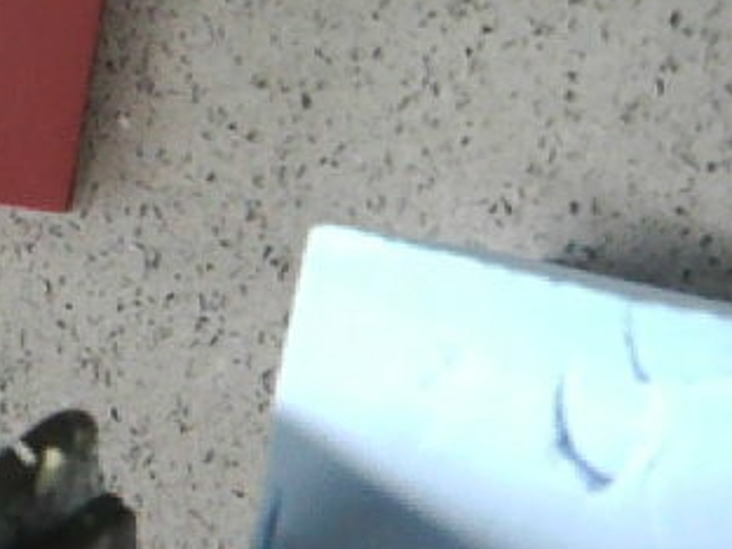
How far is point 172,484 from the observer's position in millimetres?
220

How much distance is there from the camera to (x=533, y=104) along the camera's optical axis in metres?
0.18

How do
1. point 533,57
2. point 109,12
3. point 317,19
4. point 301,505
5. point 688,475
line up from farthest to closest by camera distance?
point 109,12 → point 317,19 → point 533,57 → point 301,505 → point 688,475

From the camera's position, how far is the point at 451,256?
0.403 ft

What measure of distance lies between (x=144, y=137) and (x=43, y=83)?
2.2cm

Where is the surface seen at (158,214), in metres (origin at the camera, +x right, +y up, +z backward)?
(-0.040, 0.012, -0.228)

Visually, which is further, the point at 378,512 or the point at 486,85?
the point at 486,85

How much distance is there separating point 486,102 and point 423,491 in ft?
0.28

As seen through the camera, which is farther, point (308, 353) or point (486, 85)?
point (486, 85)

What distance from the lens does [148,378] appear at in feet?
0.74

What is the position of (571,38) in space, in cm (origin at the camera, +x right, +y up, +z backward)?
(3.3, 3.8, -18.2)

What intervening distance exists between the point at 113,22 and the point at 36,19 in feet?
0.06

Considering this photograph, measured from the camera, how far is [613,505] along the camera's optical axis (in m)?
0.11

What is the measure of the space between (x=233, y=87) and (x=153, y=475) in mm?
73

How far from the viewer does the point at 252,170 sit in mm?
216

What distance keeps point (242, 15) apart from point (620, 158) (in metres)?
0.08

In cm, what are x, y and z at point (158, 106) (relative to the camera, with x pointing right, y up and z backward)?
(-4.1, 3.3, -23.0)

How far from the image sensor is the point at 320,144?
20.8 cm

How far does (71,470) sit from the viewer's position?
0.11 metres

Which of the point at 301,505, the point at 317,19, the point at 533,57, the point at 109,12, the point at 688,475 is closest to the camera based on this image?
the point at 688,475

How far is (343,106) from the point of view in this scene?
20.6 centimetres
